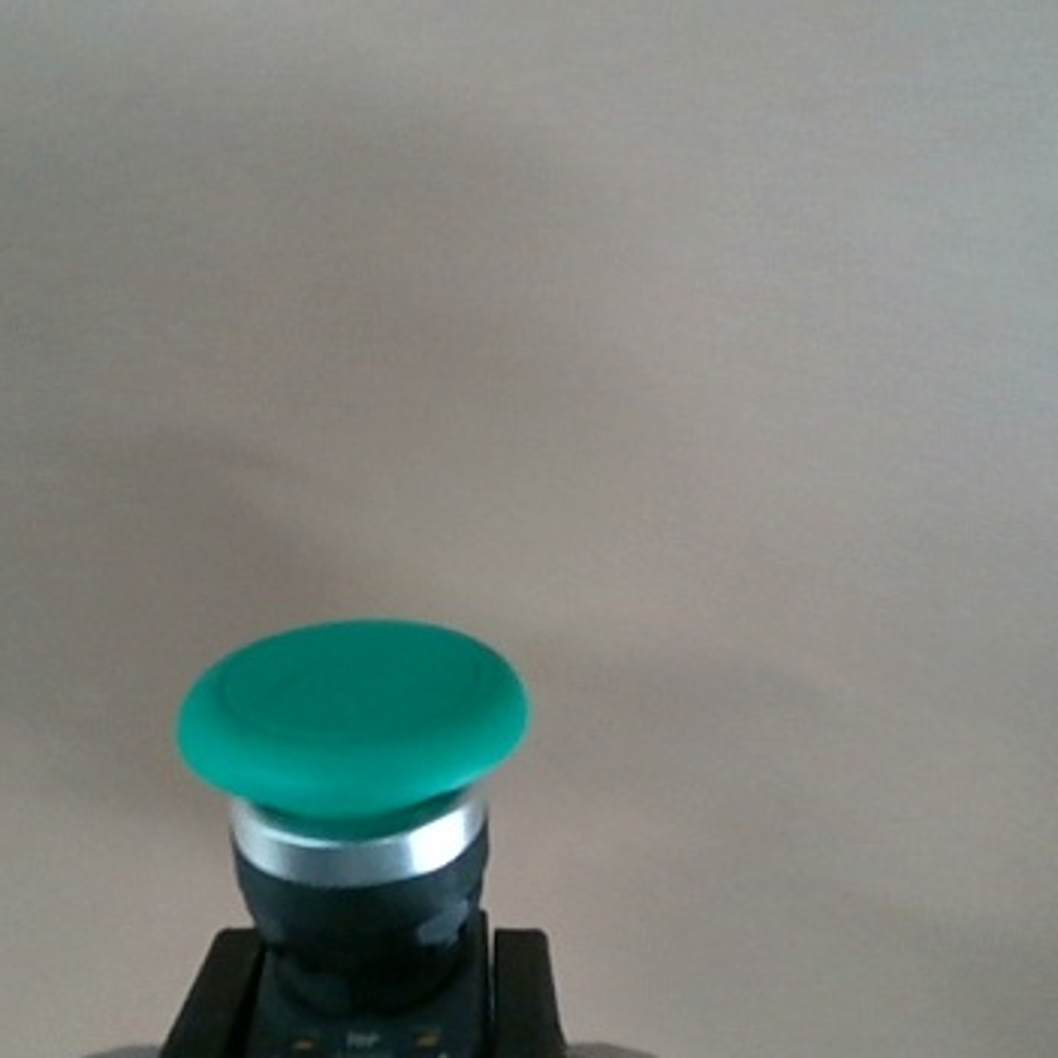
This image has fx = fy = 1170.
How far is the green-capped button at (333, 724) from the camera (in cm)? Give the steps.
Actual size ≈ 3.8 cm
Endpoints: (188, 761), (516, 679)
Size in pixels = sqrt((516 - 188)^2 + (761 - 679)^2) = 338 px
Depth = focal length * actual size / size in pixels = 1170 * 3.8 / 338 = 13.2 cm
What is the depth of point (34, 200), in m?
0.200
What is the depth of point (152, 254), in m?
0.200
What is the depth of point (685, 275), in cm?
19.0
